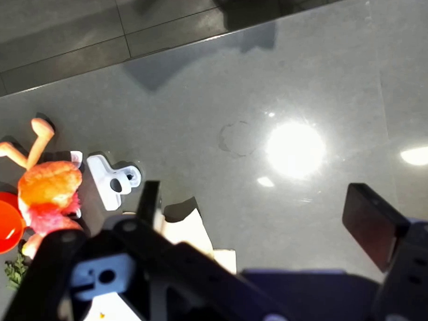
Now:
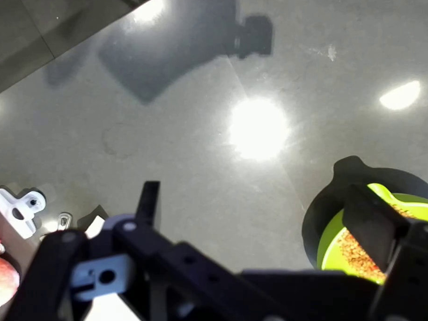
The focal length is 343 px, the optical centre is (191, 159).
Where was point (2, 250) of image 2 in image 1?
[79, 215]
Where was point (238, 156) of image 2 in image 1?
hidden
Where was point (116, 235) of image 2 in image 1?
on the gripper
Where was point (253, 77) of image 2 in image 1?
[399, 112]
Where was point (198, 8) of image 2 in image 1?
[367, 28]
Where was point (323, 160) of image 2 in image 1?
out of view
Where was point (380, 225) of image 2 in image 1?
on the gripper
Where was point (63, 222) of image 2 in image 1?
hidden
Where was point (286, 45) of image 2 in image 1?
out of view
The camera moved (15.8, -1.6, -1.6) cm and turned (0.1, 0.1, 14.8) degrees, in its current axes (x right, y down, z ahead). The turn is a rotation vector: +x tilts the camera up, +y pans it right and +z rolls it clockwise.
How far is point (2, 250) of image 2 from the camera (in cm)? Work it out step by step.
Same point in image 1: (79, 215)
Lens distortion: small
With the camera's turn undone = (79, 215) rotated by (-0.1, -0.1, -14.8) degrees = (96, 242)
Disparity in x = 96 − 2 = 94 px
Pixels from centre = 96 − 191 = -95 px
Depth = (focal length × move right − pixels from centre × move ahead) ÷ disparity = (343 × 15.8 − (-95) × (-1.6)) ÷ 94 = (5419.4 − 152) ÷ 94 = 5267.4 ÷ 94 = 56.0 cm
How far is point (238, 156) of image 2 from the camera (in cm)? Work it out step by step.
Same point in image 1: hidden, so can't triangulate
Depth by eye ≈ 48.7 cm
